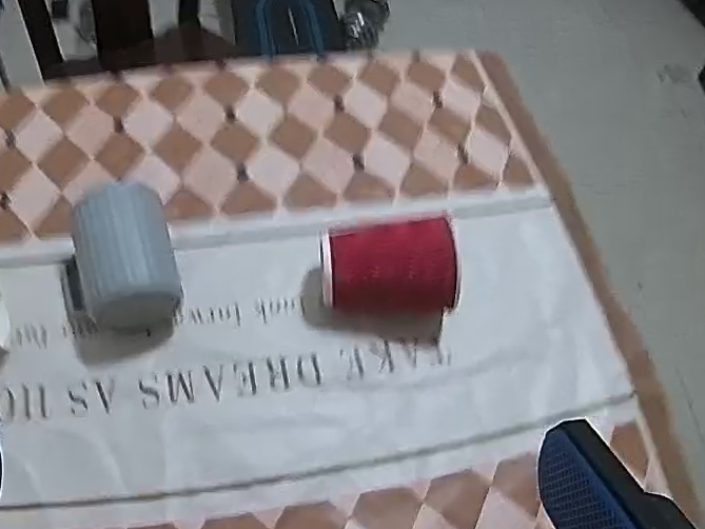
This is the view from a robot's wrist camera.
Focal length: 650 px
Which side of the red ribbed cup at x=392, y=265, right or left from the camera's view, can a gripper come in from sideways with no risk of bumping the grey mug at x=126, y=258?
right
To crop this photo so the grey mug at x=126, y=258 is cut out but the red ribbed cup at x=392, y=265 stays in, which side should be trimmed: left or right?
left
